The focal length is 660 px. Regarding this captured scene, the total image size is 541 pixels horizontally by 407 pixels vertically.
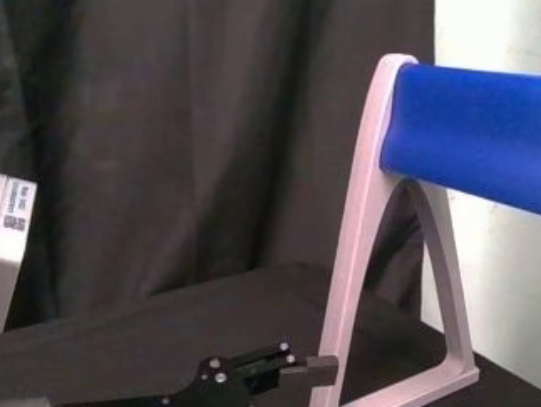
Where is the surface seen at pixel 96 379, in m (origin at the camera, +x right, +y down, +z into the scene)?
(-0.160, 0.163, 0.621)

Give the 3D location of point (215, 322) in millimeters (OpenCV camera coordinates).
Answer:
(-58, 127, 706)

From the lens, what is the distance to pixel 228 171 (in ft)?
2.56

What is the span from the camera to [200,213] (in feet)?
2.58

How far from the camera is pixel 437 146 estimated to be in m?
0.40

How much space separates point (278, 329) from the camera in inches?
26.85

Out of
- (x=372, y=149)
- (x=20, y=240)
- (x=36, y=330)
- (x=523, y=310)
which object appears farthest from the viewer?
(x=523, y=310)

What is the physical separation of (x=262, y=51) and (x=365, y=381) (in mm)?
388

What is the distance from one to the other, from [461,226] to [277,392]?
583 mm

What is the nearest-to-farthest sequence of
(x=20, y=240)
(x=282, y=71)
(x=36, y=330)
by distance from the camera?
(x=20, y=240)
(x=36, y=330)
(x=282, y=71)

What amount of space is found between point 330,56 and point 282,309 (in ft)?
1.02

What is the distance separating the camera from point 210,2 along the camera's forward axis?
747mm

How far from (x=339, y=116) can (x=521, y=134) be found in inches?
19.47

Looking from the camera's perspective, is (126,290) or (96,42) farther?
(126,290)

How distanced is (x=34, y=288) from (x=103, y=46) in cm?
28.5

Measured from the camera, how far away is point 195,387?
34.3 centimetres

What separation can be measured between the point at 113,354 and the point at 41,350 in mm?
75

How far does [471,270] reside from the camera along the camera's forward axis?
3.409ft

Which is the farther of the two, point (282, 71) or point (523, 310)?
point (523, 310)

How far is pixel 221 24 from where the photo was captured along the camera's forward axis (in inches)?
29.69

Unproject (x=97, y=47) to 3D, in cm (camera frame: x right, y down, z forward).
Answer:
(-17.7, -16.0, 74.4)

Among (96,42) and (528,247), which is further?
(528,247)

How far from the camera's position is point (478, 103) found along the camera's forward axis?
1.222ft
